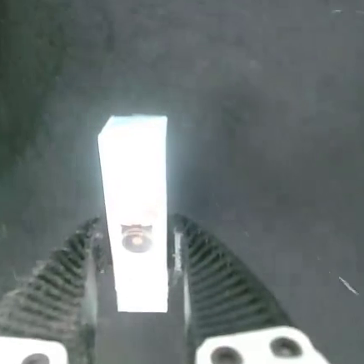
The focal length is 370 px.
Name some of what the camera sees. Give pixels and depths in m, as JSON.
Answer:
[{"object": "white block", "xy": [134, 164], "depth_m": 0.116}]

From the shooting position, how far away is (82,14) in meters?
0.145

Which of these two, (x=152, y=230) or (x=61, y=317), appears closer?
(x=61, y=317)

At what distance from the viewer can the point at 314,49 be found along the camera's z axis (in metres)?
0.154

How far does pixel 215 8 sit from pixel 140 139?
7.0cm

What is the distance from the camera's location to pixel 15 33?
0.475 ft

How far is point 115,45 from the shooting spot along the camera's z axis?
14.8cm

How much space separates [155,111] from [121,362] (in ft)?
0.405

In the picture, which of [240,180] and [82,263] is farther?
[240,180]

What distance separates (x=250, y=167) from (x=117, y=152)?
0.231 feet

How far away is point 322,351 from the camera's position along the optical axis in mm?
191

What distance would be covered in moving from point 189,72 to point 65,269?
9.2cm

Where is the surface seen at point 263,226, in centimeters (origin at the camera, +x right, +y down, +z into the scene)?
(3.7, 2.1, 17.2)

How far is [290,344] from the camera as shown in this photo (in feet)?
0.264

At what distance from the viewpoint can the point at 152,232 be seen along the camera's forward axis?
126mm

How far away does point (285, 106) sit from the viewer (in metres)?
0.159

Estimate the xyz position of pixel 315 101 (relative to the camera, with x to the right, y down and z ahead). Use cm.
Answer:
(5.6, -3.4, 15.9)

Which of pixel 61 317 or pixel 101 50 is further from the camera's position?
pixel 101 50
